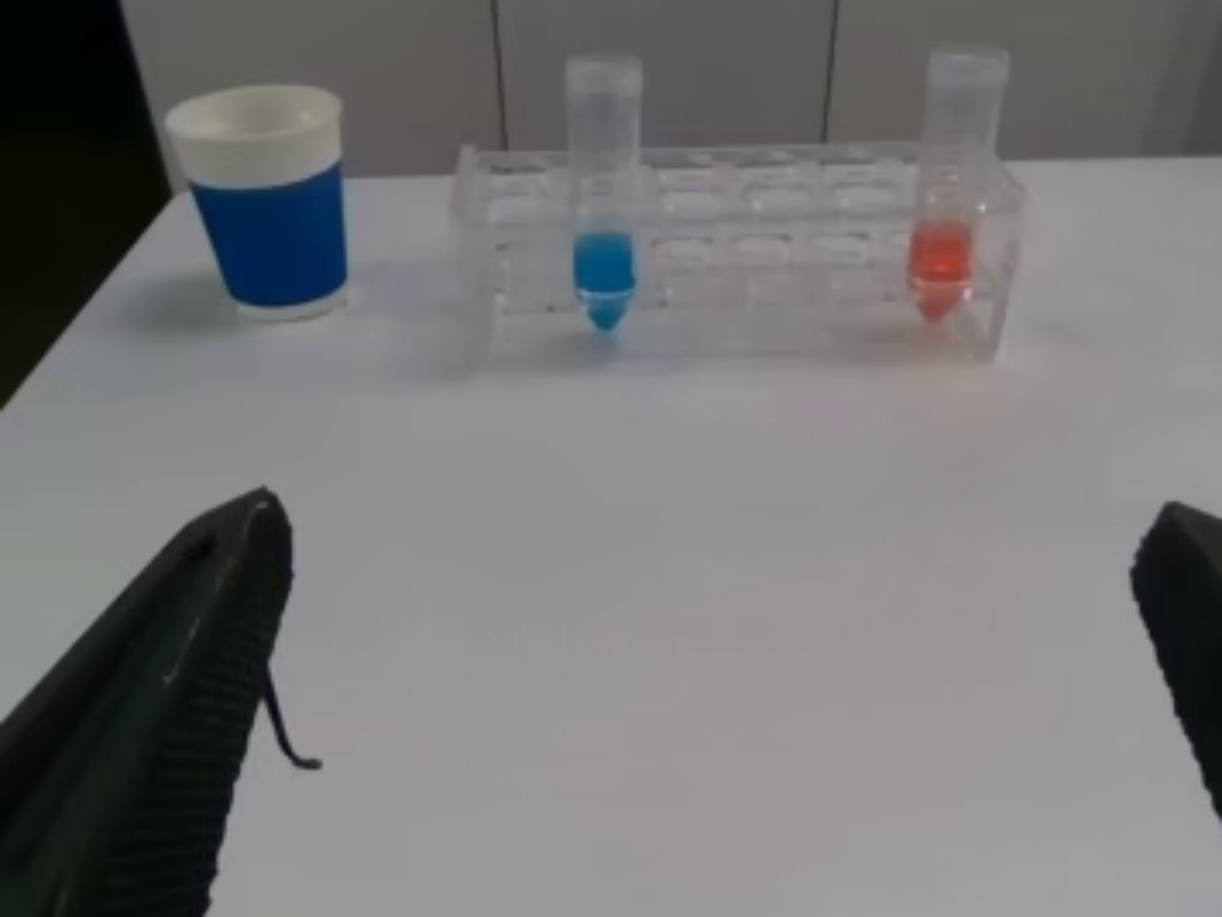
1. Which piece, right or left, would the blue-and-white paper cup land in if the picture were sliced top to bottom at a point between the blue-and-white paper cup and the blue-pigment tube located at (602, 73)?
left
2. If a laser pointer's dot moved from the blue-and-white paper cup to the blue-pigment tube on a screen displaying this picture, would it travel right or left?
right
